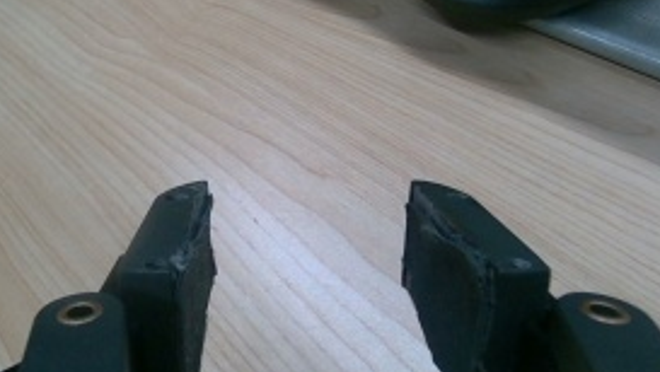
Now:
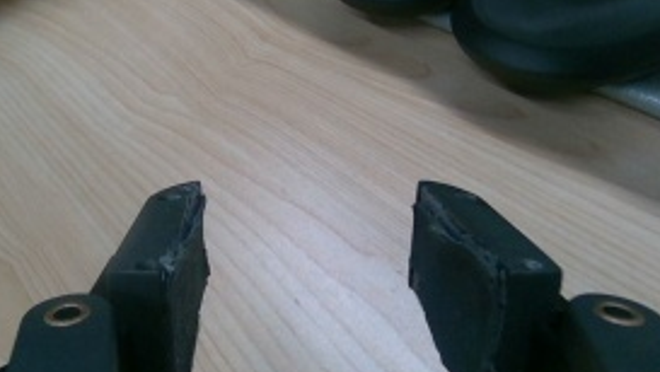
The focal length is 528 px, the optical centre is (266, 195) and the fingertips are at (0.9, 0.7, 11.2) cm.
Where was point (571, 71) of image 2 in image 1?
[511, 2]
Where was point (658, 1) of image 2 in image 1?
out of view
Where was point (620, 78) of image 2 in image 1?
[551, 10]
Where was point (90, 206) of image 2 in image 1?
[50, 143]
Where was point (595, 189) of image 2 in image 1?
[529, 112]
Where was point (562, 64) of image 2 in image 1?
out of view
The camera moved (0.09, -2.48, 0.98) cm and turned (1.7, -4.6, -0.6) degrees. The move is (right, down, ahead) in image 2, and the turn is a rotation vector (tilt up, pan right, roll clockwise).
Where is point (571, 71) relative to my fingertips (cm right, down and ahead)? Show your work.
Same point in image 1: (511, 2)
Lens distortion: small
Corrected for the turn = (511, 2) rotated by (-1.7, 4.6, 0.6) degrees = (564, 15)
Disparity in y = 15 - 71 = -56 px
Pixels from centre = 15 - 195 = -180 px
Depth = (focal length × move down - pixels from centre × move ahead) / disparity = (528 × (-2.48) - (-180) × 0.98) / (-56) = (-1309.44 - (-176.4)) / (-56) = -1133.04 / (-56) = 20.2 cm
Right of the camera = (x - centre x) × depth / focal length = (571 - 266) × 20.2 / 528 = 11.7 cm
Down from the camera = (y - centre y) × depth / focal length = (71 - 195) × 20.2 / 528 = -4.7 cm
Offset = (right, down, depth) - fingertips = (11.7, -4.7, 20.2) - (0.9, 0.7, 11.2) = (10.8, -5.4, 9.0) cm
Between the fingers? no
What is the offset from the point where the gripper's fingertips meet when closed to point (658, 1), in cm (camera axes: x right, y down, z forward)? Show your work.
Same point in image 1: out of view, so can't triangulate
Depth ≈ 20.0 cm
Right of the camera ≈ 15.0 cm
Down from the camera ≈ -7.5 cm
Offset = (right, down, depth) - fingertips = (15.0, -7.5, 20.0) - (0.9, 0.7, 11.2) = (14.1, -8.2, 8.8) cm
Between the fingers? no
